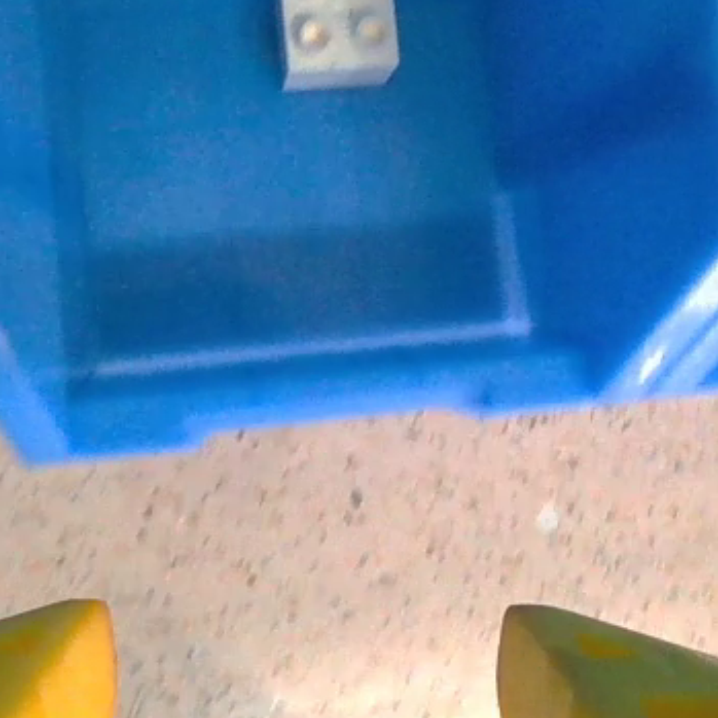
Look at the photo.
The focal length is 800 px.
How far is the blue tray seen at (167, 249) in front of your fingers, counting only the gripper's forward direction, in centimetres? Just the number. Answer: 16.1
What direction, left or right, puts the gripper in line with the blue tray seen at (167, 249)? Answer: left
